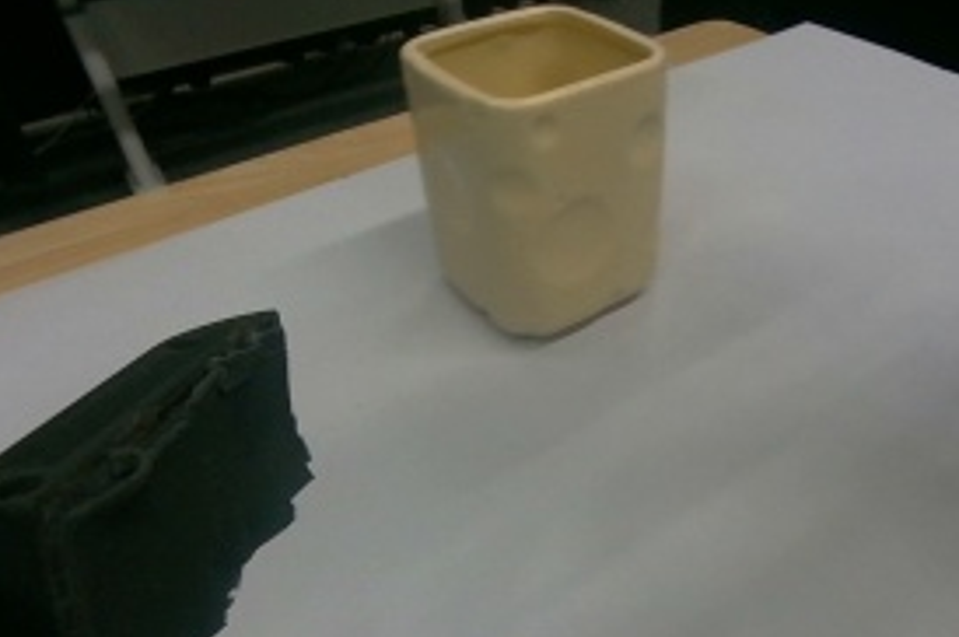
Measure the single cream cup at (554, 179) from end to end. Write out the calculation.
Actual size ≈ 13.6 cm
Opposite edges: (523, 8), (582, 325)
Apparent size = √((582 − 523)² + (325 − 8)²) = 322 px
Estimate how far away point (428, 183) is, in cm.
31.6
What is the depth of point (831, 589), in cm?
23.7
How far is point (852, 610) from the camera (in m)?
0.232
